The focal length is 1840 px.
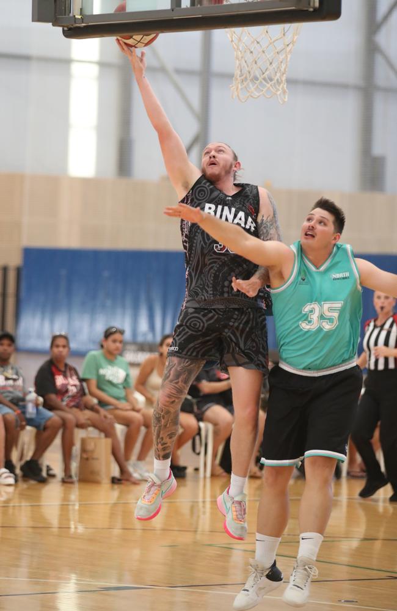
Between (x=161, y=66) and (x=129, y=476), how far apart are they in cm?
1588

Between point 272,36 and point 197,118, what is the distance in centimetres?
1872

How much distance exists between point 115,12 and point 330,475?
285cm

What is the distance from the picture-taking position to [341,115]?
3453 centimetres

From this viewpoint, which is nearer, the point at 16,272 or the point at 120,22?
the point at 120,22

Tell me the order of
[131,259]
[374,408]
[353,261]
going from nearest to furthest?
[353,261] → [374,408] → [131,259]

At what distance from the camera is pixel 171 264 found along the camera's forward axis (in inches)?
1266

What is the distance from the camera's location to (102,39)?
1324 inches

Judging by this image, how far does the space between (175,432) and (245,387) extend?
789 mm

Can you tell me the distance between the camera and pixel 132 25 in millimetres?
10000

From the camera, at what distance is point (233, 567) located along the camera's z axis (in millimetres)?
11875

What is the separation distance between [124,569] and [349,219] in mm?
22951

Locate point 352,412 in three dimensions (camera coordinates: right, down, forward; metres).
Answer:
(0.78, 0.54, 9.31)

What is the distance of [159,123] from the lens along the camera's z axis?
33.6 feet

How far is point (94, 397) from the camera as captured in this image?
813 inches

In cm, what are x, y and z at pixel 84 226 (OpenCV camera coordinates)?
(-213, -147, 3441)

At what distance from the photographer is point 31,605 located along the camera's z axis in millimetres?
9281

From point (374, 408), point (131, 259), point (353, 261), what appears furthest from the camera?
point (131, 259)

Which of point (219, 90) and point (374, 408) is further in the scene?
point (219, 90)

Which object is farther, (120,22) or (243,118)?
(243,118)

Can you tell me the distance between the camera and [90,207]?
34.2m

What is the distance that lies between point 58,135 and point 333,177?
5189mm

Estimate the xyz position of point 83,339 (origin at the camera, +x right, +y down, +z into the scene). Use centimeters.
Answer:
(-208, 61, 3322)
